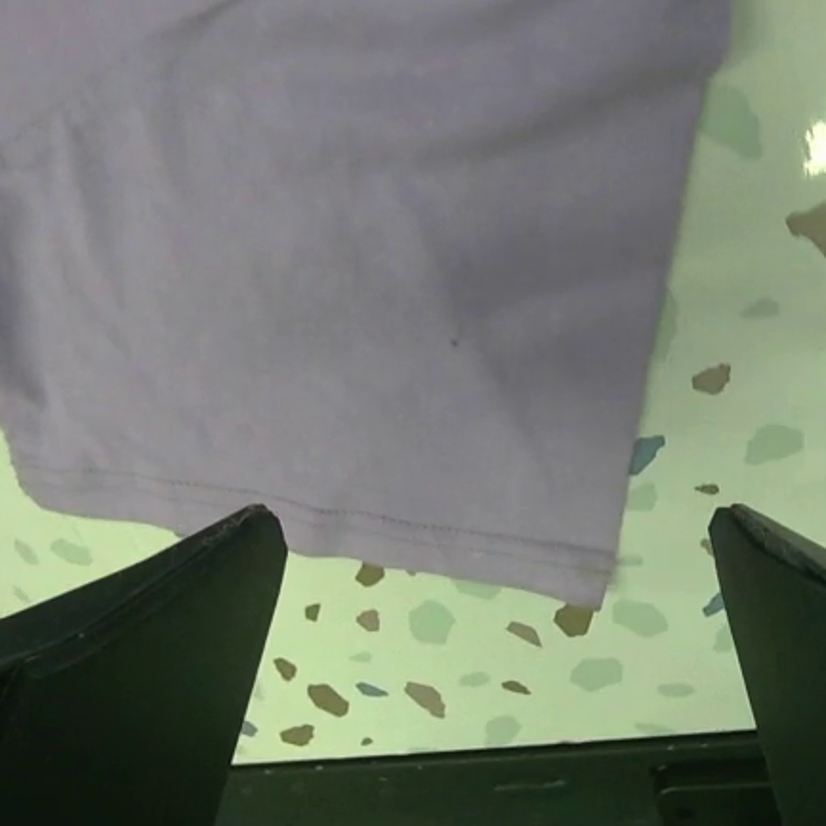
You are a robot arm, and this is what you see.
Where's the soft lavender-purple cloth t-shirt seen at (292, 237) relative to the claw, left or right?
A: right
B: left
Answer:
B
how far do the fingers have to go forward to get to the soft lavender-purple cloth t-shirt
A: 52 millimetres
B: 36 millimetres
C: 109 millimetres
D: 75 millimetres
Answer:
D
